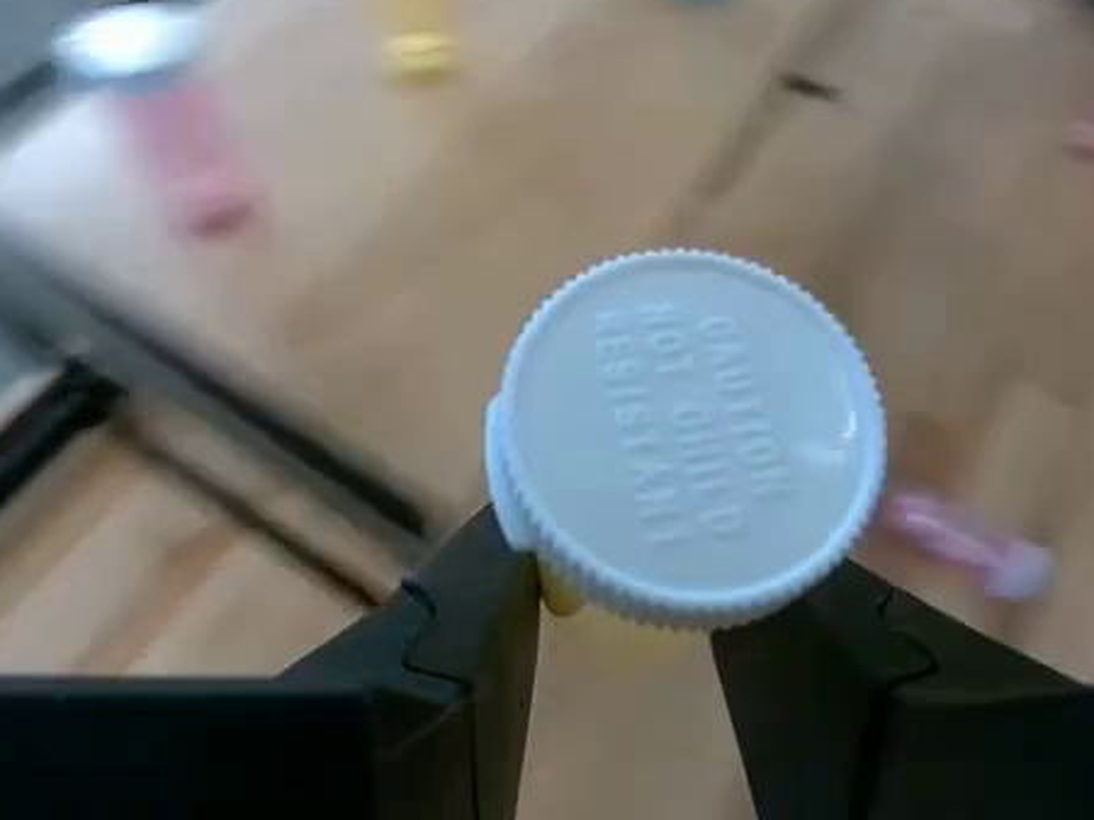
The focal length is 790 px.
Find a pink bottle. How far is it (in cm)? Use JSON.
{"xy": [127, 49], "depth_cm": 19.2}
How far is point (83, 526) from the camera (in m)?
0.35
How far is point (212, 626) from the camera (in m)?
0.33
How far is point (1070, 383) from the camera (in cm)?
40.5
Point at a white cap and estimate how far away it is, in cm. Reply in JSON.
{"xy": [689, 427], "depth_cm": 6.9}
